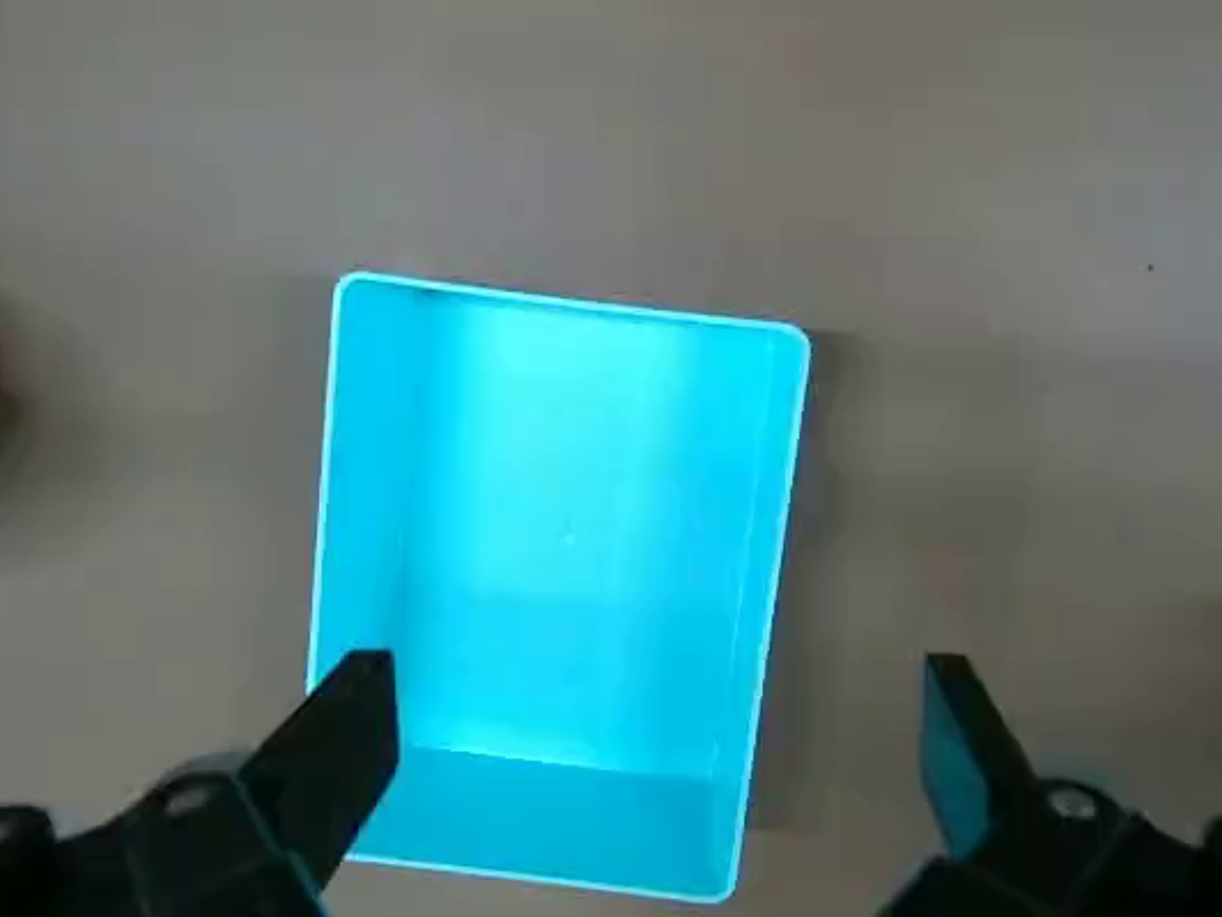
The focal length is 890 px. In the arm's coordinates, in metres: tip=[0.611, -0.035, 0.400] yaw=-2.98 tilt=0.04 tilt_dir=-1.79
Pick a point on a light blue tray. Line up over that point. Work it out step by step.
Light blue tray: at (547, 550)
Where the gripper would land: (700, 399)
Gap right in the image ≈ -0.097 m
Gap up in the image ≈ -0.097 m
Image right, in the arm's axes = (cos(yaw), sin(yaw)) = (cos(-2.98), sin(-2.98)) = (-0.987, -0.161)
Image up, in the arm's axes = (-sin(yaw), cos(yaw)) = (0.161, -0.987)
Move = gap right × image right + gap up × image up = -0.097 × (-0.987, -0.161) + (-0.097) × (0.161, -0.987) = (0.080, 0.111) m
New position = tip + move = (0.611, -0.035) + (0.080, 0.111) = (0.691, 0.076) m
Length of the move = √(0.080² + 0.111²) = 0.137 m
Lined up before the move (within 0.02 m)? 0.137 ≥ 0.02, so no
